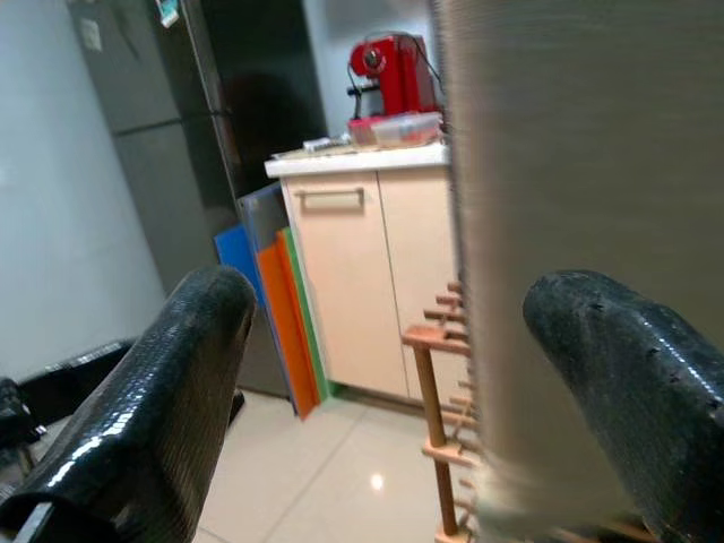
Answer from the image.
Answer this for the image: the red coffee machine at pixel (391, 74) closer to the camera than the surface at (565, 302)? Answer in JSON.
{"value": false}
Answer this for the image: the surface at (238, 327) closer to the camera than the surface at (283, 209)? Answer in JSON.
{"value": true}
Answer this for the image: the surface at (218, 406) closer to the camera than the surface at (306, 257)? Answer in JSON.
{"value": true}
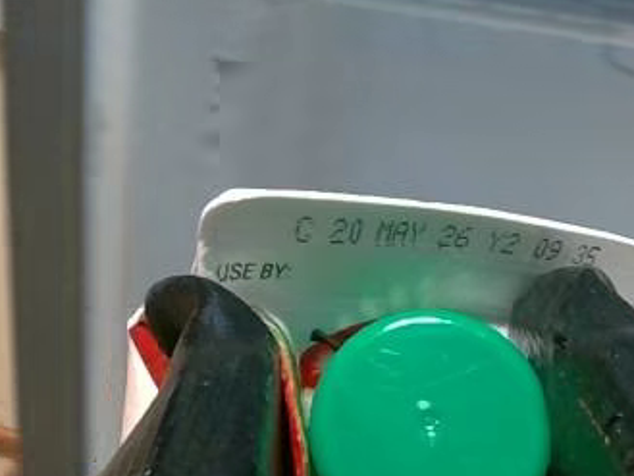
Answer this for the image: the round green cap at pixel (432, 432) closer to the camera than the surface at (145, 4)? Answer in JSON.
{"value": true}
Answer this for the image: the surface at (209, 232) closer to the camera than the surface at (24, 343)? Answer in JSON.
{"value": true}
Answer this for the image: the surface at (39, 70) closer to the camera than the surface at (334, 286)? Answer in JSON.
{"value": false}
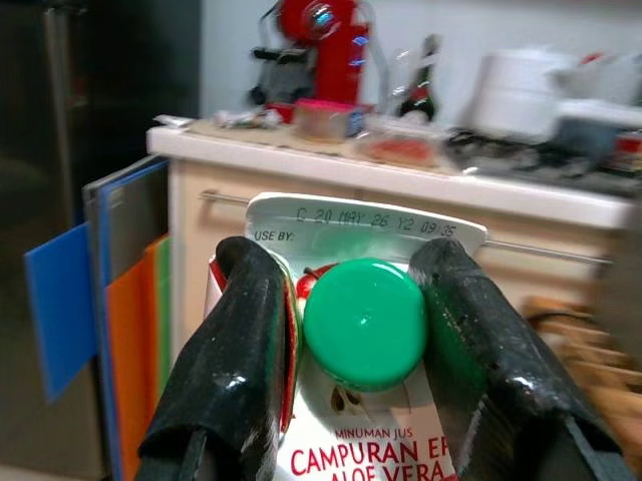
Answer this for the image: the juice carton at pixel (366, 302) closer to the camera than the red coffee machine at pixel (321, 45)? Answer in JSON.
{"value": true}
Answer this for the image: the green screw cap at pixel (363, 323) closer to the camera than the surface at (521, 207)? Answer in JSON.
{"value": true}
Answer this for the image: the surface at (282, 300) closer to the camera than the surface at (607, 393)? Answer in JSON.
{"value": true}
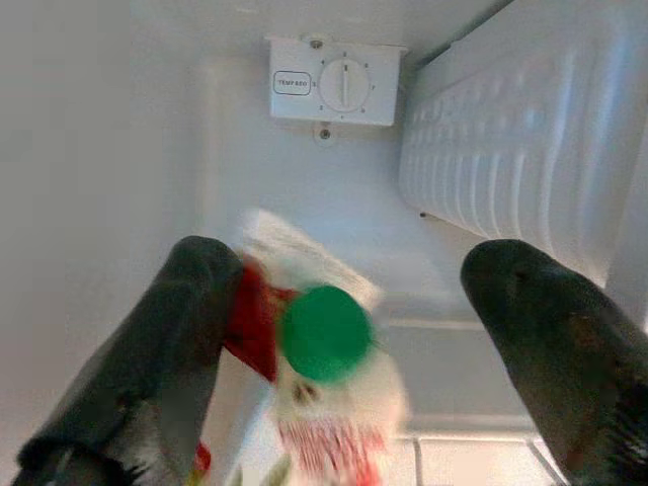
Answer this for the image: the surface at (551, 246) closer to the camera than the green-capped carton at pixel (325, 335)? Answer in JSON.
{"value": false}
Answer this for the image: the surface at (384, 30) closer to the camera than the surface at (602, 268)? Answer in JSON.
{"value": false}
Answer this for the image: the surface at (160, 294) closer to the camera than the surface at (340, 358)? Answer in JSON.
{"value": true}
